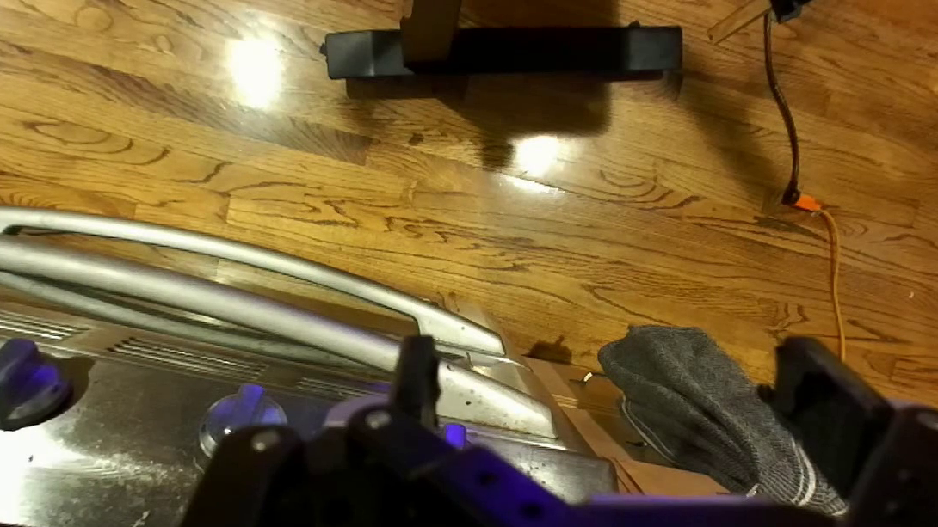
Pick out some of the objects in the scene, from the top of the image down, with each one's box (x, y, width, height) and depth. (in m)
1. black metal stand base: [323, 26, 359, 53], 1.208 m
2. dark gray cloth: [598, 326, 247, 188], 0.719 m

